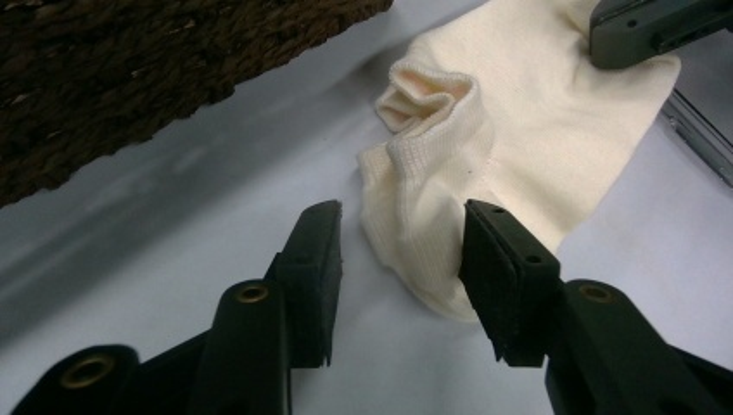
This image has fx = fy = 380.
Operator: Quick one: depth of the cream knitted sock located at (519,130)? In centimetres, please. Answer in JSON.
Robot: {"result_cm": 12.5}
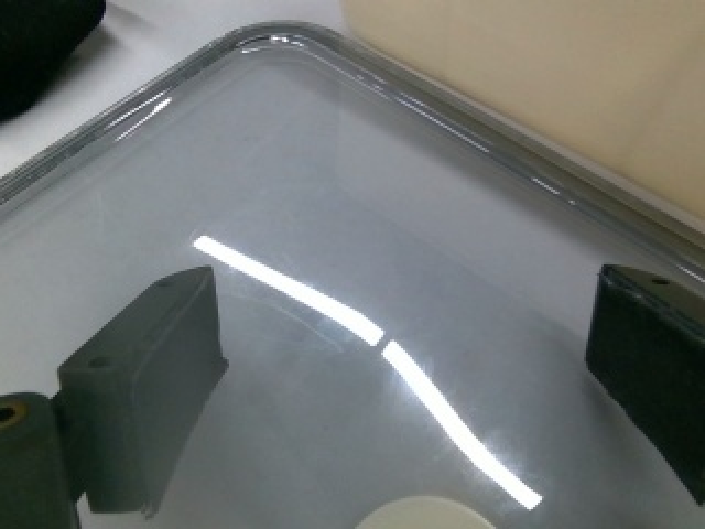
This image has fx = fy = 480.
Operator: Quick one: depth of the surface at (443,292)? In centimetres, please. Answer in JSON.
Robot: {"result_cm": 11.5}
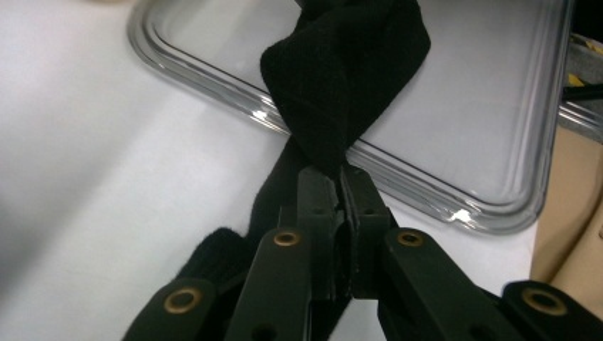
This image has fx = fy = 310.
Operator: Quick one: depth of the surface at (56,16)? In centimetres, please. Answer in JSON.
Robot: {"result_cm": 13.7}
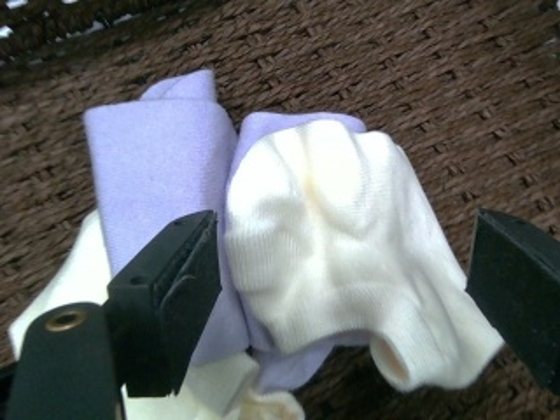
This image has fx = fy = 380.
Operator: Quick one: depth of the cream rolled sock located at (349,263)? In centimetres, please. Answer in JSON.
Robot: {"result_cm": 12.5}
